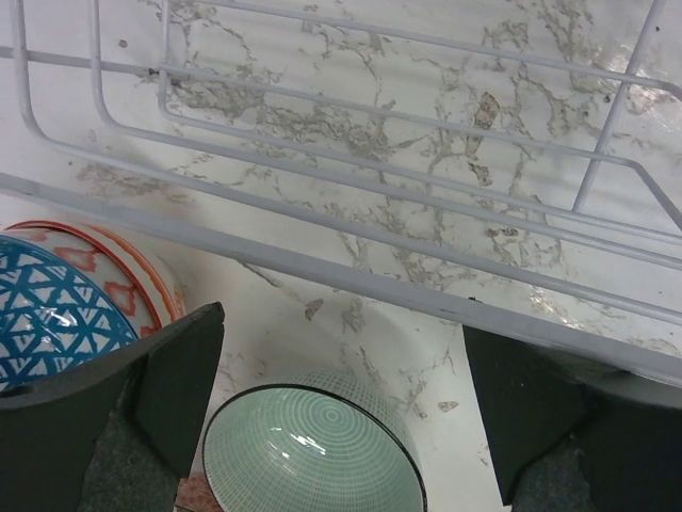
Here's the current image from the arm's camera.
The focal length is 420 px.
Must the jaws be moved left so they line up with the green bowl @ column 314, row 453? True or false?
True.
